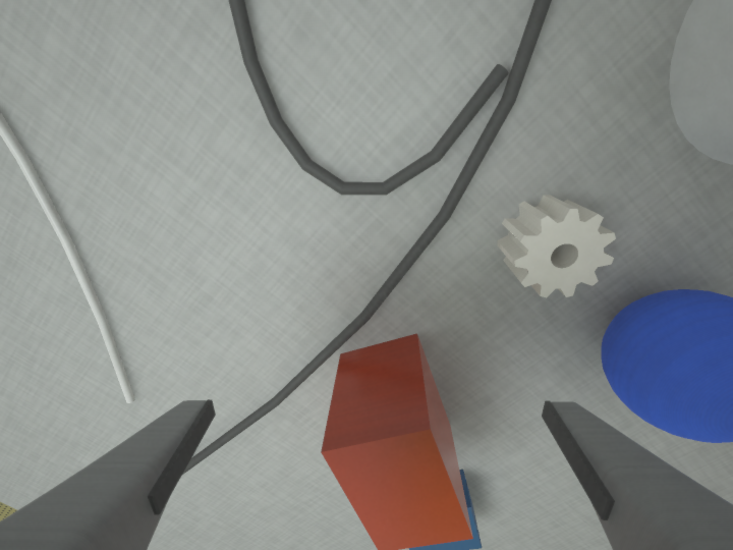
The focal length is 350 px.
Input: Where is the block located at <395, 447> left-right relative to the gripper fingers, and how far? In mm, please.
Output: Best guess: 7 mm to the right.
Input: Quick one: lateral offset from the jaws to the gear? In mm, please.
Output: Approximately 62 mm to the right.
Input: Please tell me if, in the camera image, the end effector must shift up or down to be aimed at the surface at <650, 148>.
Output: Up.
